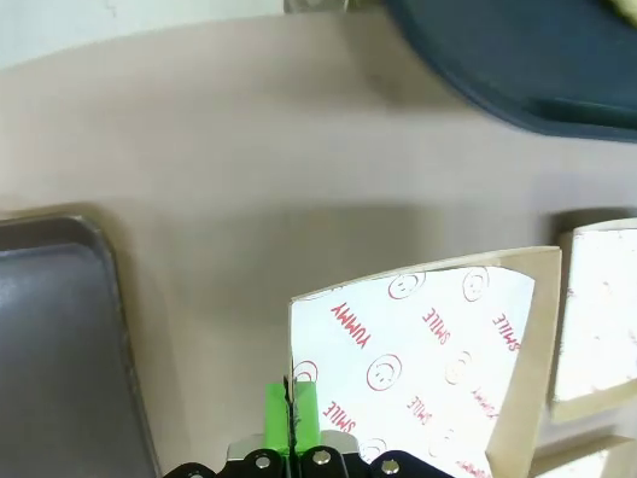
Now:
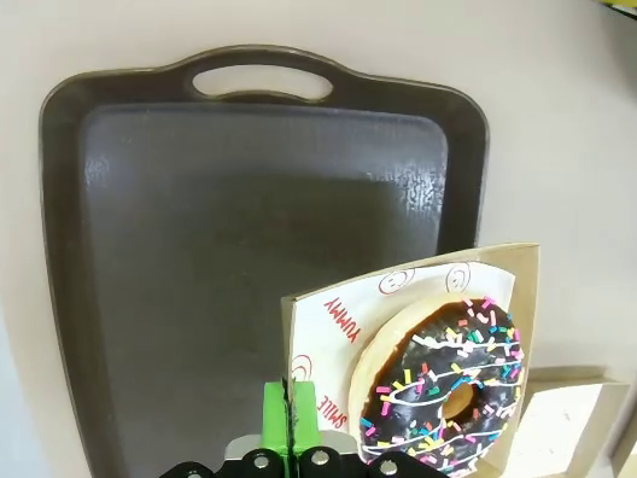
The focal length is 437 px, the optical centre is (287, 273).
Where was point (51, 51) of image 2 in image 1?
out of view
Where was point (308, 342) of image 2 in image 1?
moved
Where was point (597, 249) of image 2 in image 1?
hidden
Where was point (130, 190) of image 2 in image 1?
out of view
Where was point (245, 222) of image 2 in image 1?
out of view
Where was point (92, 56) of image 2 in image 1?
out of view
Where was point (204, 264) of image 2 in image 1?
out of view
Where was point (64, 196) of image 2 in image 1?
out of view
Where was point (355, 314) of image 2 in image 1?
moved
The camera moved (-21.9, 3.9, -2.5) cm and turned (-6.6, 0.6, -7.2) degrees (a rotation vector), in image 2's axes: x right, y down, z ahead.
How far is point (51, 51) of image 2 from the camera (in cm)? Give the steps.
Same point in image 1: out of view, so can't triangulate
Depth by eye ~ 25.0 cm
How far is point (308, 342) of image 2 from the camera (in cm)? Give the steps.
Same point in image 1: it moved, so can't triangulate
Depth by eye ~ 14.8 cm
